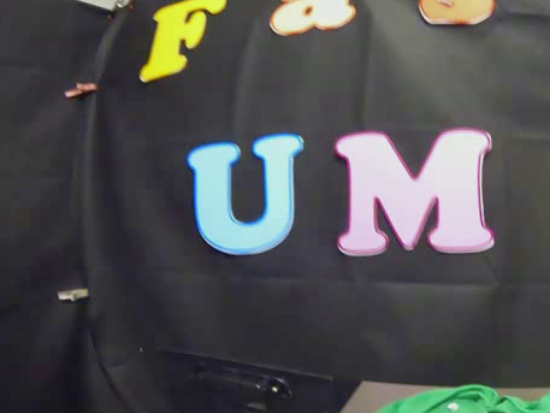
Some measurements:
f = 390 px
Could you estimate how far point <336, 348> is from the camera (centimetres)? 89.9
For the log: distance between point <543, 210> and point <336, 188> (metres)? 0.475
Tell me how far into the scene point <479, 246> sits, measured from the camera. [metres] 0.769
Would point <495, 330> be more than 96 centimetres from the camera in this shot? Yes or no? no
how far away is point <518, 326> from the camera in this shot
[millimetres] 721
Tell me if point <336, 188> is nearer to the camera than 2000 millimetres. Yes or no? yes
